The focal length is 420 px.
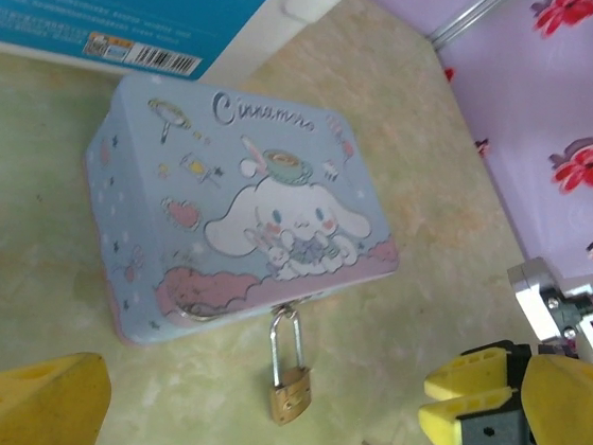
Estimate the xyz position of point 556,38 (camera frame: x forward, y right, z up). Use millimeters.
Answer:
(696, 449, 318)

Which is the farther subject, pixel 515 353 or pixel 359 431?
pixel 359 431

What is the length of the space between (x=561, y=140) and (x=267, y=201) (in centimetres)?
66.7

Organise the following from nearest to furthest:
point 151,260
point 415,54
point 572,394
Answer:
point 572,394, point 151,260, point 415,54

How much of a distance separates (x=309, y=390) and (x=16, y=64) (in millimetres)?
269

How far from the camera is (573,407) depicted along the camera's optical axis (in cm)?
7.4

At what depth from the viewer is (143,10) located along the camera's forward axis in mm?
234

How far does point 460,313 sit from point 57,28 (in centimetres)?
44.6

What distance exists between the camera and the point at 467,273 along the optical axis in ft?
1.685

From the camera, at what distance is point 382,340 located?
0.361 metres

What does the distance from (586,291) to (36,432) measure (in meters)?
0.253

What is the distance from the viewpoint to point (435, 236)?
0.498m

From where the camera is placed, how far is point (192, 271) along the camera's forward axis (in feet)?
0.606

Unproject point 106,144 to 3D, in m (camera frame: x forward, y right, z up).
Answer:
(0.218, -0.098, 0.040)

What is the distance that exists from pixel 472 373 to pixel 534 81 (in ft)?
2.091

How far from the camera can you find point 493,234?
0.620m

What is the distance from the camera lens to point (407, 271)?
1.409 feet

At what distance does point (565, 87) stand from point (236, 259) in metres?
0.729

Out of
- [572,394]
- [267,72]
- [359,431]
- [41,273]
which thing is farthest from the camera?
[267,72]

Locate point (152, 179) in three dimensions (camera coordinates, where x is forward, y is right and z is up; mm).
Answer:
(190, -65, 19)

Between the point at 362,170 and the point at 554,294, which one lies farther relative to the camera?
the point at 362,170

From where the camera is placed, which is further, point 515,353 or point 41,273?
point 515,353

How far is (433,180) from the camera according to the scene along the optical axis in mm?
559
